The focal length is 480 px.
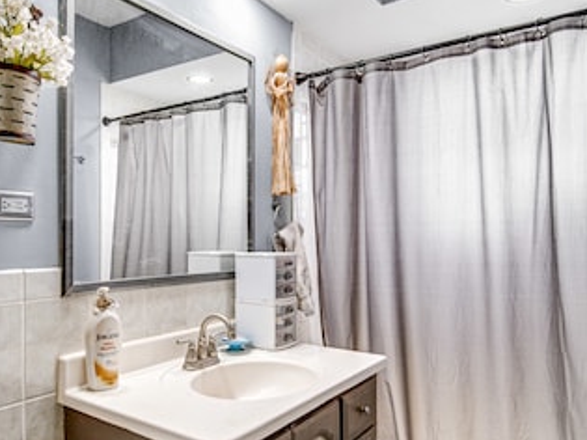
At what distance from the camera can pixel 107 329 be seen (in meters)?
1.18

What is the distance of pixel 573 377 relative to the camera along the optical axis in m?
1.83

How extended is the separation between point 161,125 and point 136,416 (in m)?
0.95

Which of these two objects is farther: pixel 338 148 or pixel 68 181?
pixel 338 148

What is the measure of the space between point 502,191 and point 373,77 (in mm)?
707

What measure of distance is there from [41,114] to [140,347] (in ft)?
2.40

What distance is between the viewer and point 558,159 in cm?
192

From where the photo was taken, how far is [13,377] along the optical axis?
105 cm

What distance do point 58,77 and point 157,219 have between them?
597 mm

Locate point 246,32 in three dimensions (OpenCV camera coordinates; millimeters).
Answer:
(-208, -738, 2007)

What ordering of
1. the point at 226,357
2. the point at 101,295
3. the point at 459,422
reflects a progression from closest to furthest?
1. the point at 101,295
2. the point at 226,357
3. the point at 459,422

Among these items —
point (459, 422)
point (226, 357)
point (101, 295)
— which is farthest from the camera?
point (459, 422)

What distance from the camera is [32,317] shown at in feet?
3.64

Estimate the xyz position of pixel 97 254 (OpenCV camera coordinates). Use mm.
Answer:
(-563, 99, 1289)

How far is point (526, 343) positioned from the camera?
6.27 ft

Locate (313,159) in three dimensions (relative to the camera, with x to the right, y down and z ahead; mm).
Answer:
(71, -269, 2317)

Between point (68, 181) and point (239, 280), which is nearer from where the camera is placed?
point (68, 181)

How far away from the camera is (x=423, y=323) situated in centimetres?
207

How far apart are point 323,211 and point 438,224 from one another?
491mm

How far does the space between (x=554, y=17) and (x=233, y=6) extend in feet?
3.72

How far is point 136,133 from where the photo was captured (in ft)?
4.81

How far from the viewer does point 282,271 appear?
5.92 feet

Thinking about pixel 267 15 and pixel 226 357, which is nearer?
pixel 226 357
